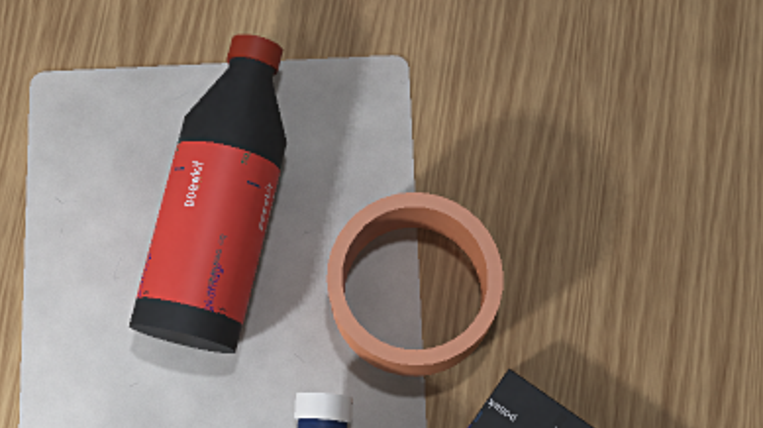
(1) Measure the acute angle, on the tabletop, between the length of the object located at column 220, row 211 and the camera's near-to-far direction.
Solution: 13°.
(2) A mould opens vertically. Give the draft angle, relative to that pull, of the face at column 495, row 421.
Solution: 90°.
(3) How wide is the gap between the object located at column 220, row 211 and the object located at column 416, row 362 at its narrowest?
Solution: 39 millimeters.
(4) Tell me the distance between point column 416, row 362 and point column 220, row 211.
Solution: 129 millimeters.
